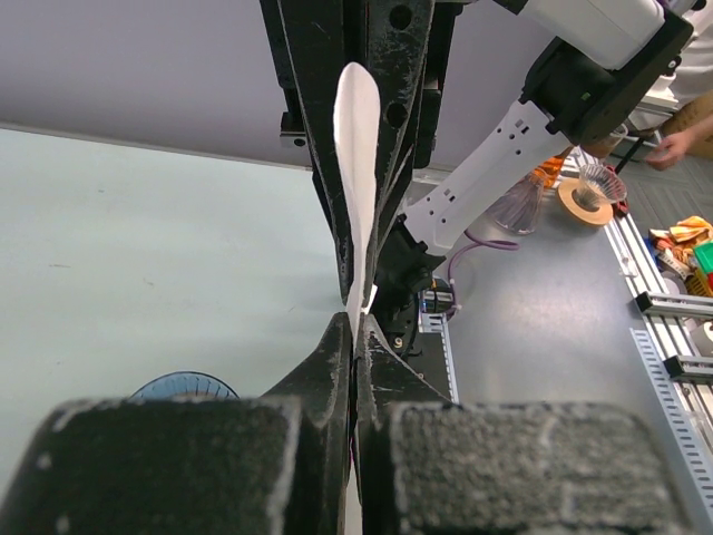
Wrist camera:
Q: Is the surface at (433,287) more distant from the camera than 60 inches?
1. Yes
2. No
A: 2
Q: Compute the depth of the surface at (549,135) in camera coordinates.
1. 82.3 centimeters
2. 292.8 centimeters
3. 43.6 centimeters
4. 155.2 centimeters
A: 3
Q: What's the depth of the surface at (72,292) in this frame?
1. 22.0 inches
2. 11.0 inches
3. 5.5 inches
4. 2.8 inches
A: 1
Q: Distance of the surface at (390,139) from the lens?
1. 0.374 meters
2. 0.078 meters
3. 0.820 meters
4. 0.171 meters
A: 4
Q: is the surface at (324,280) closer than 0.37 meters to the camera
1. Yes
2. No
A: 2
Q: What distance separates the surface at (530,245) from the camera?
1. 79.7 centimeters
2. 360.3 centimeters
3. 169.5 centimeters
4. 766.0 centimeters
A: 1
